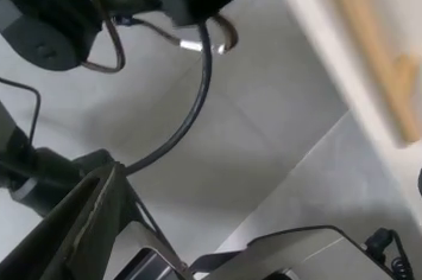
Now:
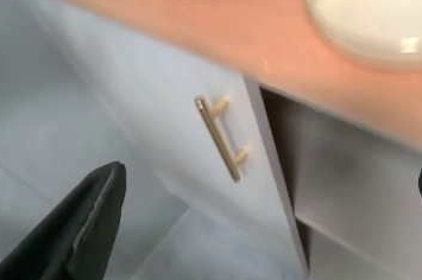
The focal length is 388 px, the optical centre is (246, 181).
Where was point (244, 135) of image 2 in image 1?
out of view
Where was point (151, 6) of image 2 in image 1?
out of view
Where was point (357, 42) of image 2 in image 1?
out of view
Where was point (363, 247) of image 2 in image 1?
out of view
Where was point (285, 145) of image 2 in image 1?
out of view
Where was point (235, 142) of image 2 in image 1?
out of view
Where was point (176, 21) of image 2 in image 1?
out of view
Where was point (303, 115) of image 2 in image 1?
out of view
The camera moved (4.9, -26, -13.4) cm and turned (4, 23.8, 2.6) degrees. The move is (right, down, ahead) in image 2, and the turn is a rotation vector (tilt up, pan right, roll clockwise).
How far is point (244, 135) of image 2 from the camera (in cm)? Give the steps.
In image 1: out of view, so can't triangulate
Depth by eye ≈ 45.3 cm
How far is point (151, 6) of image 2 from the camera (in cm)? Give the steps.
In image 1: out of view, so can't triangulate
Depth by eye ≈ 37.3 cm
